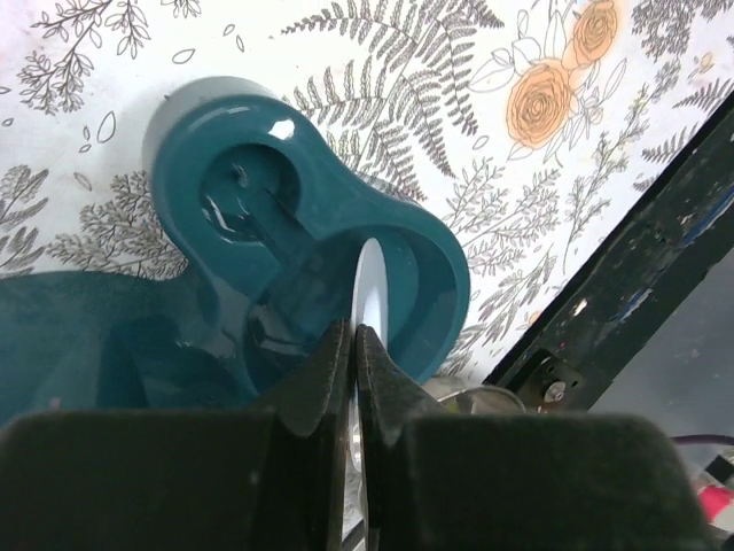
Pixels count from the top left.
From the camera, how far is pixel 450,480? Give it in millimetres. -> 34 mm
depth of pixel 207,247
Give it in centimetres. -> 14.4 cm
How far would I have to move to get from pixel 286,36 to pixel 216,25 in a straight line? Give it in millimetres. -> 24 mm
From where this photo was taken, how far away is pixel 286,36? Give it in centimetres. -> 16.2 cm
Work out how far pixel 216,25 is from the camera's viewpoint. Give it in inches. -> 6.0 in
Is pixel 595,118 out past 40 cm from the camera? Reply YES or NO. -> NO
